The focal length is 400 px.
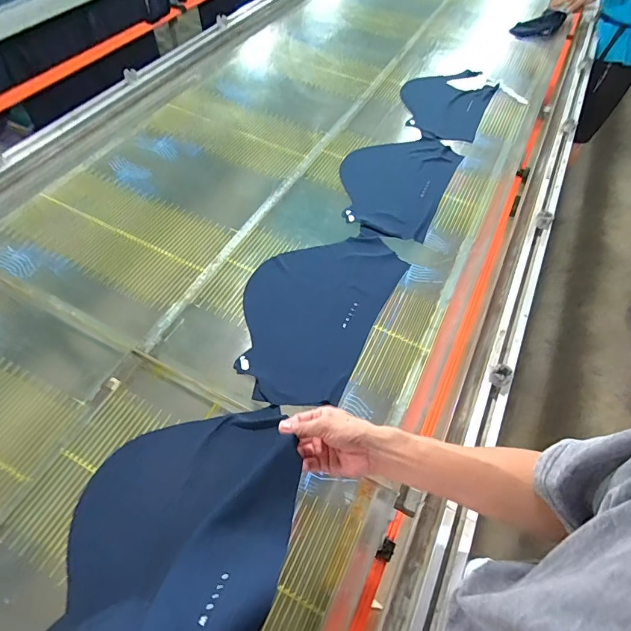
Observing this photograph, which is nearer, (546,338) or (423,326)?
(423,326)

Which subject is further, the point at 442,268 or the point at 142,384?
the point at 442,268

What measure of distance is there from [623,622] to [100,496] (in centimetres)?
68.1

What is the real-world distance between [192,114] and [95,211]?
1.518ft

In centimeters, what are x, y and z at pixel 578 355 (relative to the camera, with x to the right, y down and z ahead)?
(117.8, 17.9, 180.7)

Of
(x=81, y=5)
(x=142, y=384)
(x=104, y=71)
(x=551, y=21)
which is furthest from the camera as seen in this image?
(x=551, y=21)

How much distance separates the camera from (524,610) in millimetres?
310

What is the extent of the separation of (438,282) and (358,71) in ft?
2.87

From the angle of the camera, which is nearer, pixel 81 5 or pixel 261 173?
pixel 261 173

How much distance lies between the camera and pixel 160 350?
808 mm

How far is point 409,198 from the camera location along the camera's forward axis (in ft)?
3.66

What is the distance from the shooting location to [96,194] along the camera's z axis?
3.353 ft

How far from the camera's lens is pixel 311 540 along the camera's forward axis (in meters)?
0.64

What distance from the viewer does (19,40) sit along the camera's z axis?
5.153 ft

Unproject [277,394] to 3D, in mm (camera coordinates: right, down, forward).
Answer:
(-71, 148, 761)

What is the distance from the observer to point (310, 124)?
1.33 metres

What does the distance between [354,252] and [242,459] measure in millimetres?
530

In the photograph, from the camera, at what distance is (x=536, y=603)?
30.1cm

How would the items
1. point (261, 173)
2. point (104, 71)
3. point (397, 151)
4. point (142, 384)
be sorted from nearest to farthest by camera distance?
point (142, 384)
point (261, 173)
point (397, 151)
point (104, 71)

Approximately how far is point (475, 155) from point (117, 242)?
105.8cm

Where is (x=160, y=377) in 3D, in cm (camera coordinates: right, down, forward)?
(-30.5, 12.3, 79.5)

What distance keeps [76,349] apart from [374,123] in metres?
1.08

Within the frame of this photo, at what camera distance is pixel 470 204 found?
1111mm
